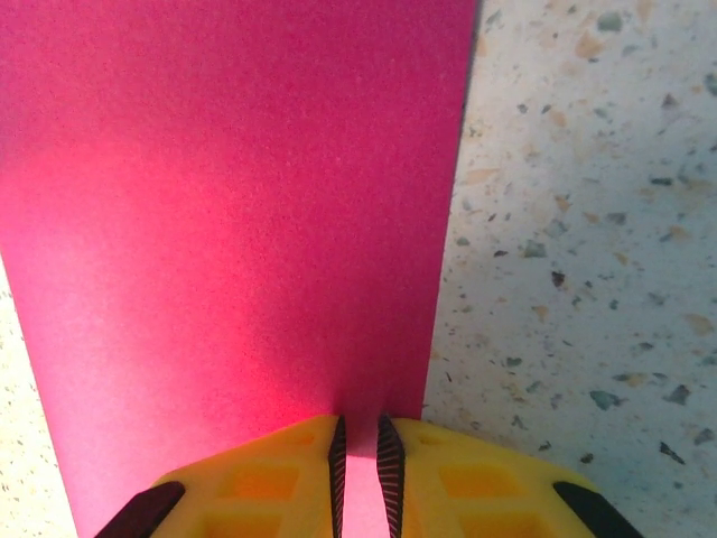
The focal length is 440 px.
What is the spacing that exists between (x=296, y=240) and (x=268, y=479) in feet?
0.137

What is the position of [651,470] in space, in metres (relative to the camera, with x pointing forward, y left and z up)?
(0.070, -0.047, -0.032)

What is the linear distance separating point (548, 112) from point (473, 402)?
5.1 cm

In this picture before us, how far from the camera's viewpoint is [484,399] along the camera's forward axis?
0.263 ft

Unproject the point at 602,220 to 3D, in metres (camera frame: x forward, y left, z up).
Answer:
(0.064, -0.035, 0.008)

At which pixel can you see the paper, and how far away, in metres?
(224, 223), 0.090 metres

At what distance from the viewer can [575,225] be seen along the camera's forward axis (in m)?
0.065

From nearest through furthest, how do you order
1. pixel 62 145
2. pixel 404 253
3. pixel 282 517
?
pixel 282 517
pixel 404 253
pixel 62 145

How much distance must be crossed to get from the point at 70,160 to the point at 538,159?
0.106 meters

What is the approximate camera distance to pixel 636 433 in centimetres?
6.9

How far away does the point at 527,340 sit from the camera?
0.074 m

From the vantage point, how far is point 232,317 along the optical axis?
0.318ft

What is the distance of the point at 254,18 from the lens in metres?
0.073

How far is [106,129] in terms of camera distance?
0.095 meters

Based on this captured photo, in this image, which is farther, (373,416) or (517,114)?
(373,416)

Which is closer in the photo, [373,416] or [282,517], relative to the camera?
[282,517]

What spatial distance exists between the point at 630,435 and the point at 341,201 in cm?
6.1

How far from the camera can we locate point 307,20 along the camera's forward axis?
0.230 feet
